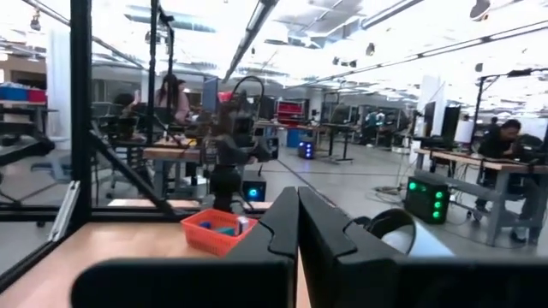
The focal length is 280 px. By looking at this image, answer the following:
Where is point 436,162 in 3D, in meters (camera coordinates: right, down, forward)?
(2.214, 0.154, 3.742)

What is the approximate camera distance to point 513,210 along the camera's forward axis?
2978 mm

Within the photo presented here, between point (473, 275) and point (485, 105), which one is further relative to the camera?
point (485, 105)

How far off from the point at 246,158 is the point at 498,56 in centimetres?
552.0

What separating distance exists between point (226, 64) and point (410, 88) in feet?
12.444

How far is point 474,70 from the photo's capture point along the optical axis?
472.4 centimetres

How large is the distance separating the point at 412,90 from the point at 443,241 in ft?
12.788

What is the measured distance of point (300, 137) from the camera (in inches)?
262.14

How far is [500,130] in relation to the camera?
3.008 m

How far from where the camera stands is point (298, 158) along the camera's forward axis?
6.511 meters

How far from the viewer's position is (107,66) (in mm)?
4696

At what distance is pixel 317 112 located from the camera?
6.095 metres

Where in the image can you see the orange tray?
(216, 231)

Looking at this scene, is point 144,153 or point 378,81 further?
point 378,81

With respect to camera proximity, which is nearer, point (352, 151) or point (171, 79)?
point (171, 79)

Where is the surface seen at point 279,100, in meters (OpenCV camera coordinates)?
(0.149, -1.102, 6.002)

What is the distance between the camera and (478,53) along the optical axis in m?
4.552

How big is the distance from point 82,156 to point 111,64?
4.850 meters
